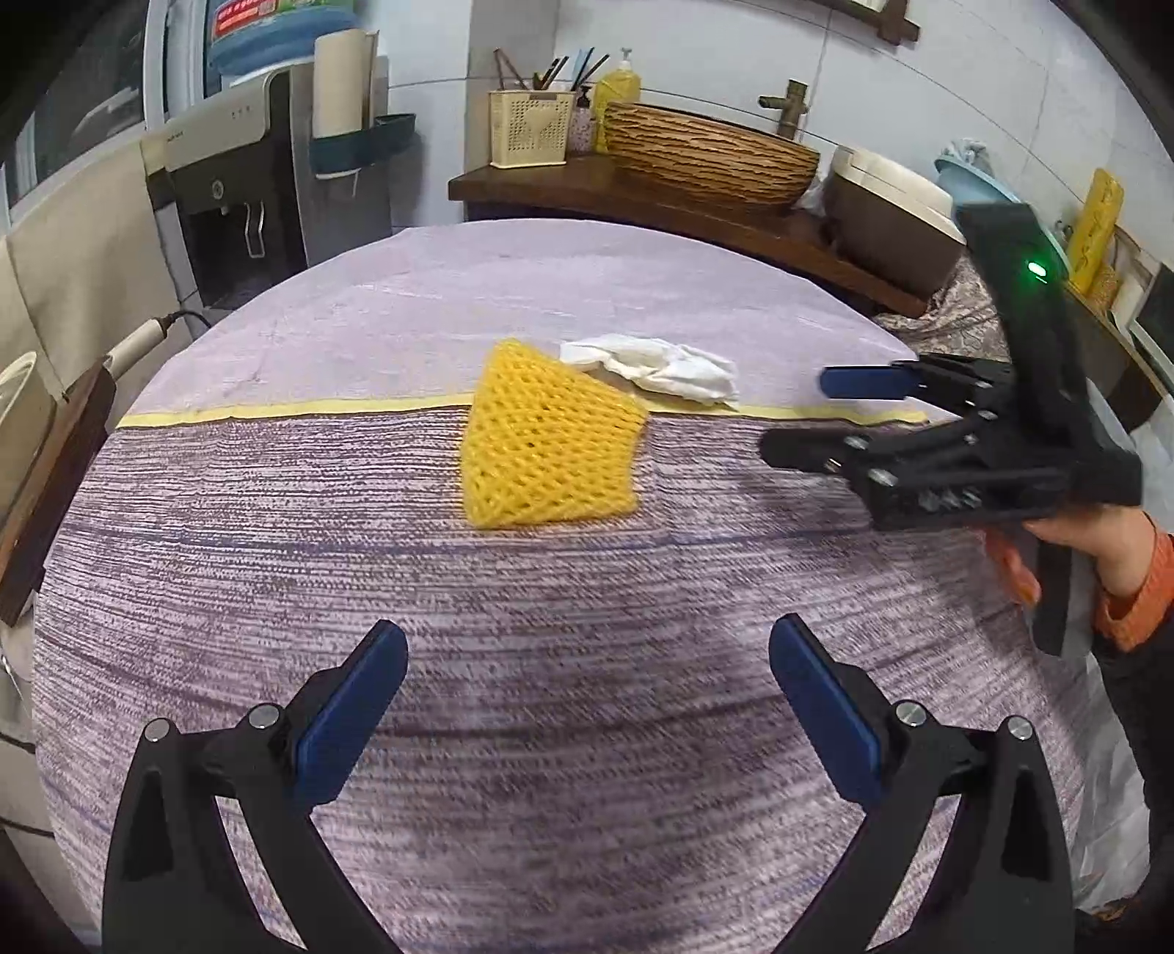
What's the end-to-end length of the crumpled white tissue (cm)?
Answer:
10.0
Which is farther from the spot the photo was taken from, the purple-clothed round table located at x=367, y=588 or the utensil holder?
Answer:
utensil holder
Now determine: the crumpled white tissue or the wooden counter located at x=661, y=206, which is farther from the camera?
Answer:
wooden counter
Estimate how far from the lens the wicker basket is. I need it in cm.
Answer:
49.5
